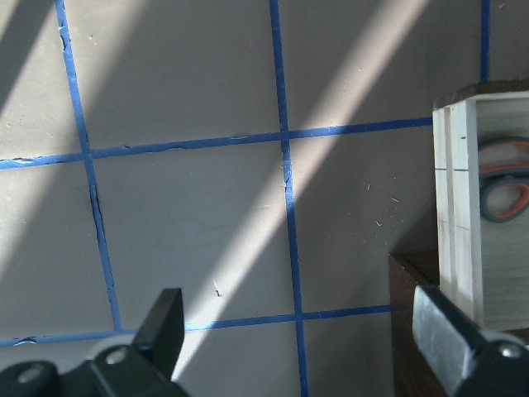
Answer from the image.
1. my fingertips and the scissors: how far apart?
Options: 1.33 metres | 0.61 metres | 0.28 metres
0.28 metres
